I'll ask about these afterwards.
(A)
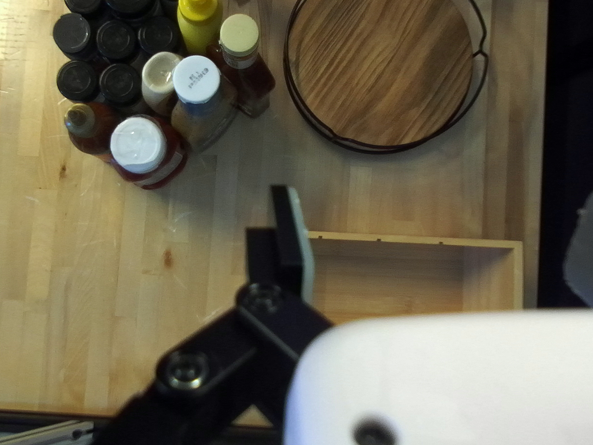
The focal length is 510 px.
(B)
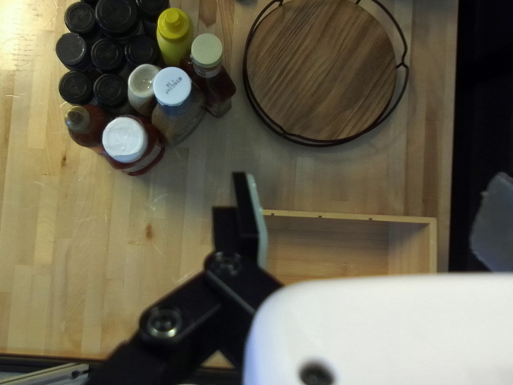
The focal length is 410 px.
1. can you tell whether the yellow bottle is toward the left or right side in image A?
left
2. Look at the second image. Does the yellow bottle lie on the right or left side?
left
